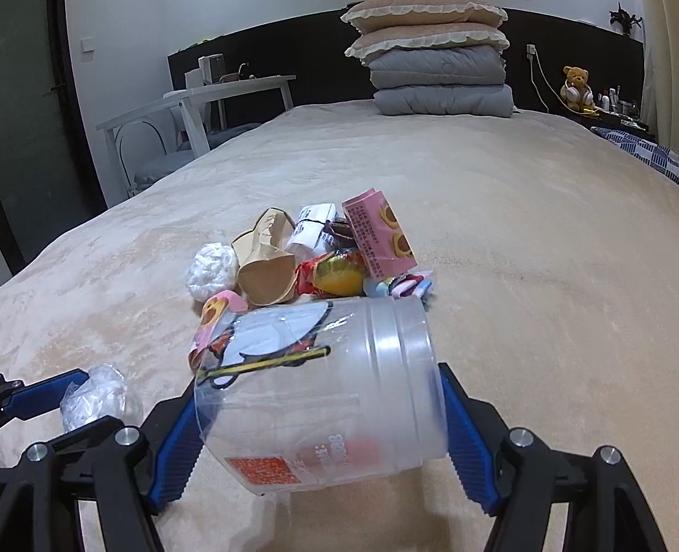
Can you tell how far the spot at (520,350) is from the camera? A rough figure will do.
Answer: About 21 centimetres.
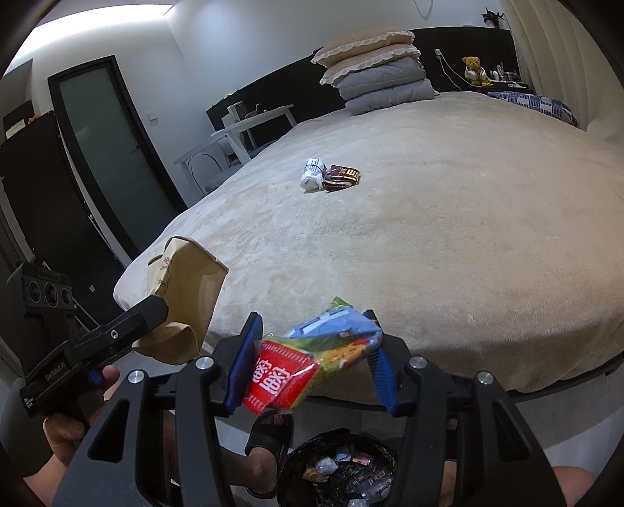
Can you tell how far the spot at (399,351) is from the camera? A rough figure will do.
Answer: About 9 centimetres.
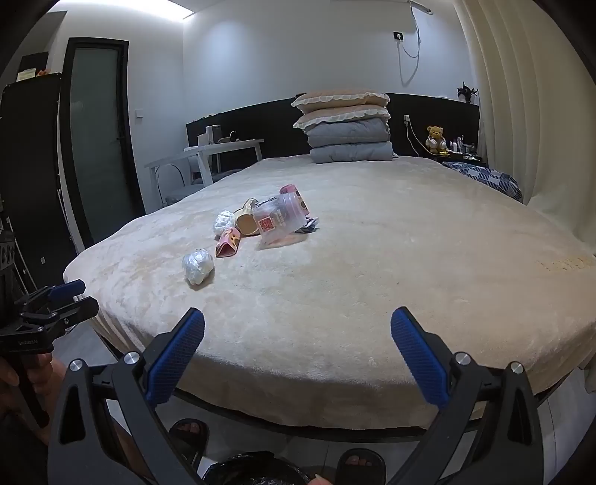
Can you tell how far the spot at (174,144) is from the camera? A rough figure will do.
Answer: About 204 centimetres.
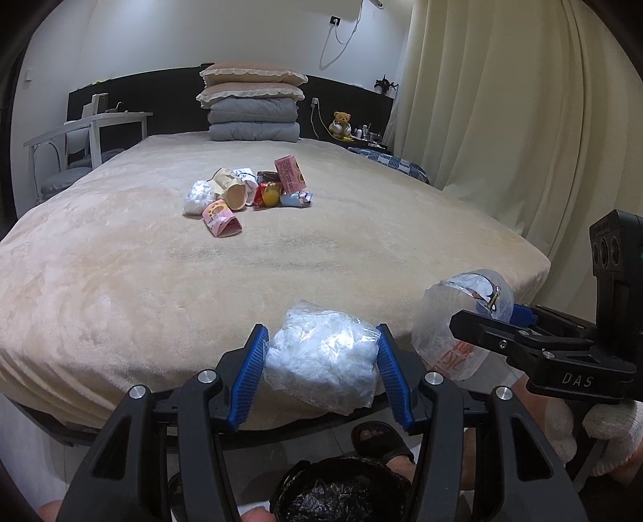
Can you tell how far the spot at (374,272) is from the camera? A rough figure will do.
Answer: About 31 centimetres.
